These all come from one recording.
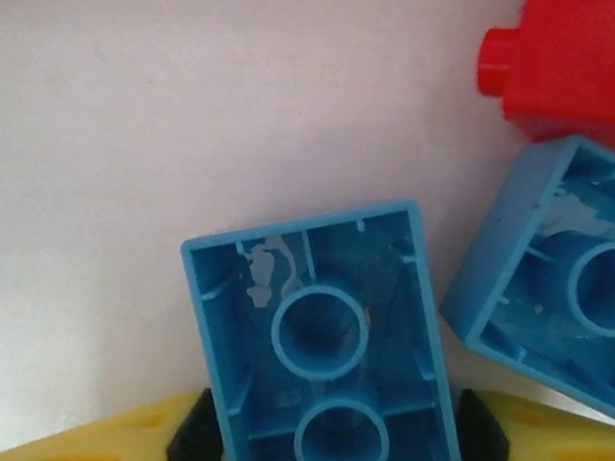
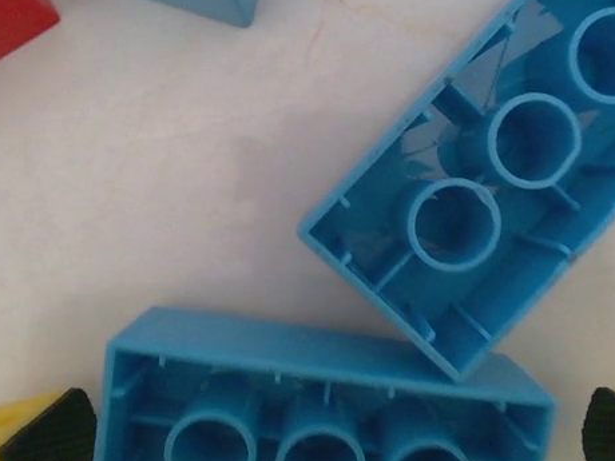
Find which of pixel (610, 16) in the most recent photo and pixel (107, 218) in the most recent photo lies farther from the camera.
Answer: Pixel (107, 218) in the most recent photo is farther.
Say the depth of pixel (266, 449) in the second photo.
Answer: 89 mm from the camera.
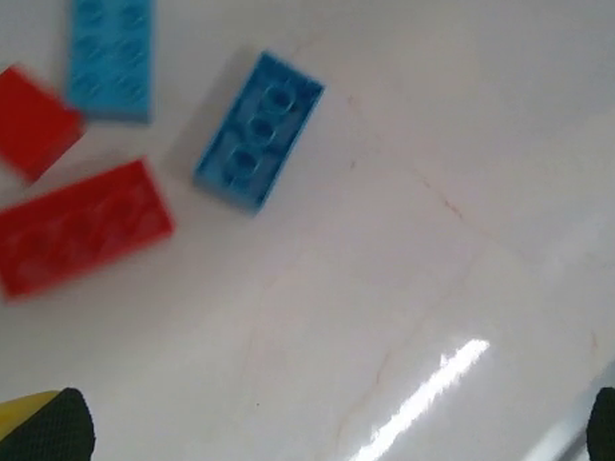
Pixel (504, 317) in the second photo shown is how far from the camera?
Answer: Approximately 75 mm.
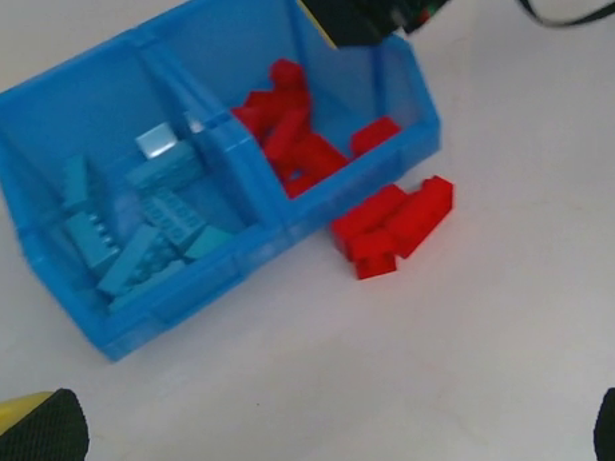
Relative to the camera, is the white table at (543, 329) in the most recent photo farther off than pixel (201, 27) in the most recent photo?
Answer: Nope
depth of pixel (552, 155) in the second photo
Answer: Approximately 77 mm.
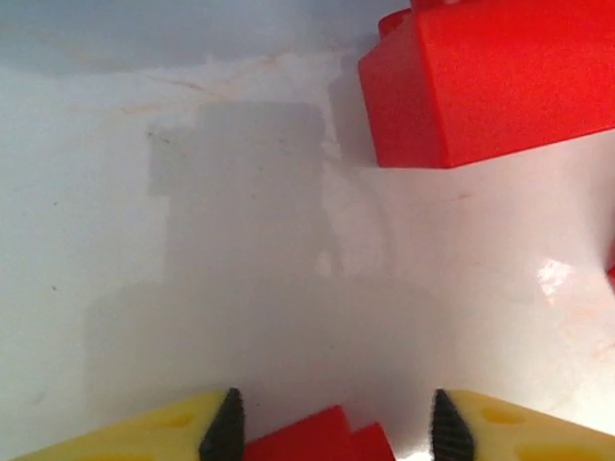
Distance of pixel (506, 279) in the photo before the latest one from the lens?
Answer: It's about 382 mm away.
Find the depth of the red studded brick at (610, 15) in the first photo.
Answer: It's about 61 mm away.
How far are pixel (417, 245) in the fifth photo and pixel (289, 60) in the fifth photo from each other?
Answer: Around 40 mm.
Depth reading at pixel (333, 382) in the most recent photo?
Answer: Close to 97 mm.
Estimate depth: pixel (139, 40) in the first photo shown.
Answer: Depth: 92 mm.
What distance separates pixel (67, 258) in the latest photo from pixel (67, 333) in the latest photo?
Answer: About 13 mm.
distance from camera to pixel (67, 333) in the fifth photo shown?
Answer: It's about 90 mm away.
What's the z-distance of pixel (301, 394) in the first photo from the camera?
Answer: Approximately 85 mm.
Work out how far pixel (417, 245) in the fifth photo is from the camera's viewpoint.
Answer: Estimated at 96 mm.
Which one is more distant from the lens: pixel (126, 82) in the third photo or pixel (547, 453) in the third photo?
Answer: My answer is pixel (547, 453) in the third photo.
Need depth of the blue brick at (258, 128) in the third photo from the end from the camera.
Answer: 229 mm.
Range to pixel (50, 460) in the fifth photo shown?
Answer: 69 mm or so.
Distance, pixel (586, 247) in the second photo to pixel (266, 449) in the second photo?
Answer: Roughly 60 mm.
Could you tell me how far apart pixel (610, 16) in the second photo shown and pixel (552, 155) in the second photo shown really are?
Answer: The distance is about 21 mm.
